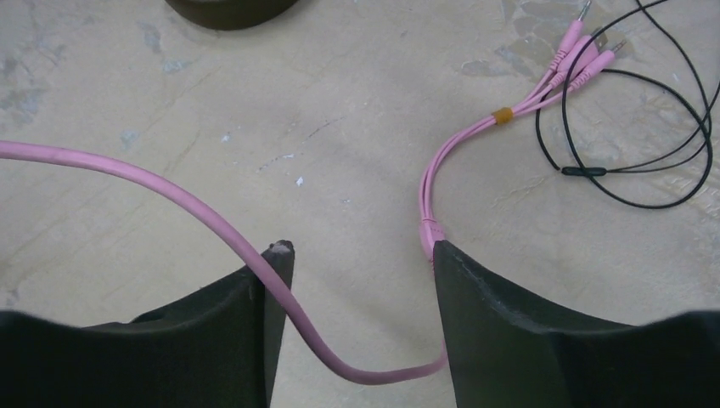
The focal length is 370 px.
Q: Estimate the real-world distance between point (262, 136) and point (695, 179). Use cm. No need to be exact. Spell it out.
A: twenty-nine centimetres
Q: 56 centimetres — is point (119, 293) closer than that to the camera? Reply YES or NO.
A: YES
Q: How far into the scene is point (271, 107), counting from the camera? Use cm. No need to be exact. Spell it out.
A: twenty-eight centimetres
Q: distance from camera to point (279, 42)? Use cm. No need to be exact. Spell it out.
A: twenty-nine centimetres
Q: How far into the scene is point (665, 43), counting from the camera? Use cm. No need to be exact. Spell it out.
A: twenty-five centimetres
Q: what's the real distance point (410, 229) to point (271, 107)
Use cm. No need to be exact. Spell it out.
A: fourteen centimetres
